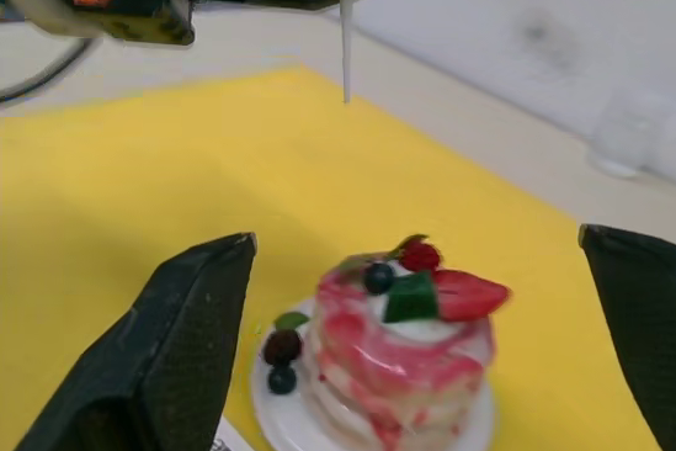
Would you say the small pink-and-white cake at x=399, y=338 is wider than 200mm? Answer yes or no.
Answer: no
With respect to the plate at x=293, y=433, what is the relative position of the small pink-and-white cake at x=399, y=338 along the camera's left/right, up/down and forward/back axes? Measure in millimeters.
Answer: 46mm to the right / 48mm up / 20mm back
